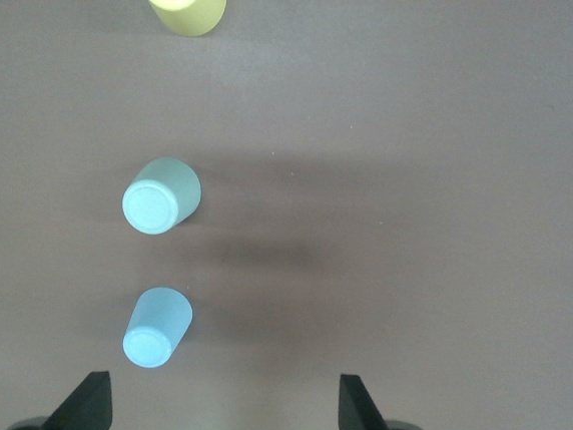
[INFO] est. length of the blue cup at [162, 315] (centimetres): 10.1
